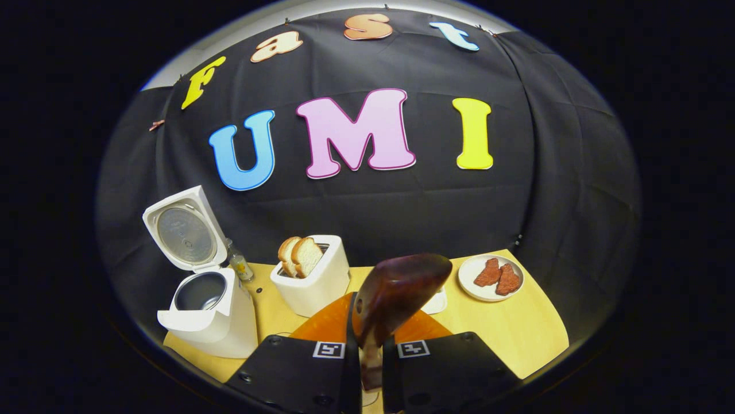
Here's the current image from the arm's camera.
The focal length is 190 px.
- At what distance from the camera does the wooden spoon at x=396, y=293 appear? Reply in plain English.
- 5.8 centimetres or so.
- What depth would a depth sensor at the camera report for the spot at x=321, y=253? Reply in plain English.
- About 43.9 centimetres.
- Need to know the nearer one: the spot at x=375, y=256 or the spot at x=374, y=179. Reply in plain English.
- The spot at x=374, y=179 is closer to the camera.
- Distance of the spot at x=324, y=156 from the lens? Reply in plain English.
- It's 55.1 centimetres away.
